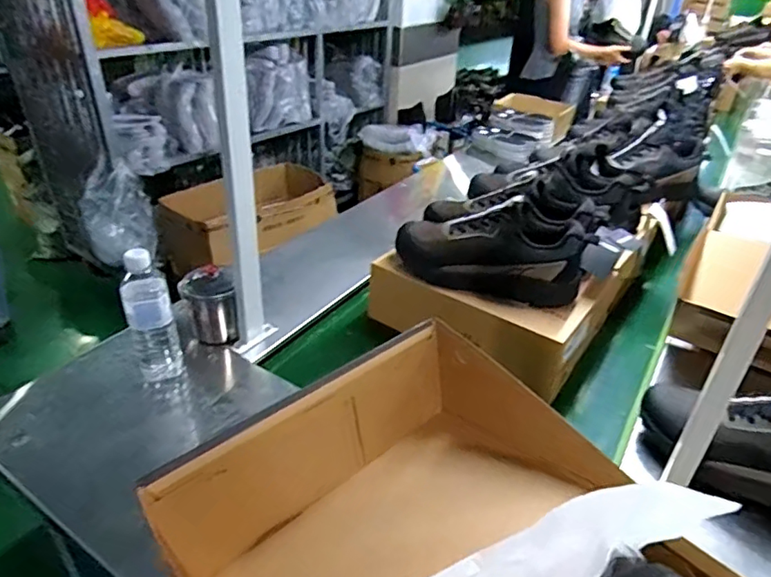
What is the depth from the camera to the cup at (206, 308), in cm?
92.8
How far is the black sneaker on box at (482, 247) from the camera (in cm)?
89.4
